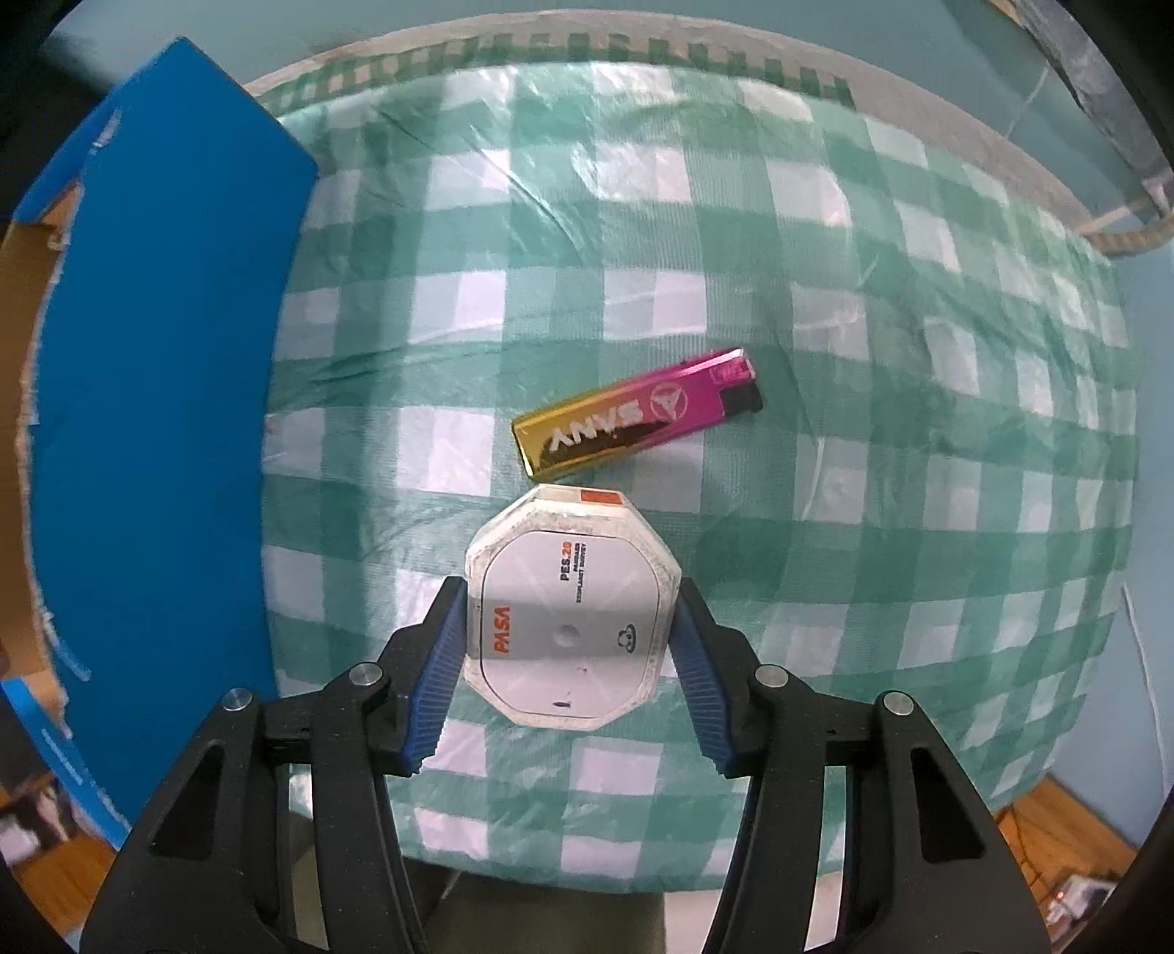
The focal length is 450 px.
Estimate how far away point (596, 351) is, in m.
0.148
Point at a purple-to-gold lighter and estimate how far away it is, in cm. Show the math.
Position in the image: (650, 409)
Edges: (520, 451), (754, 375)
Apparent size = √((754 − 520)² + (451 − 375)²) = 246 px
Real size ≈ 7.8 cm
Depth = focal length × real size / apparent size = 450 × 7.8 / 246 = 14.3 cm
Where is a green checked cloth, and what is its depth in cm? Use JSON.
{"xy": [523, 236], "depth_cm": 14.9}
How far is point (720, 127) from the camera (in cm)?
14.0
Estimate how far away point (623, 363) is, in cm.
14.8
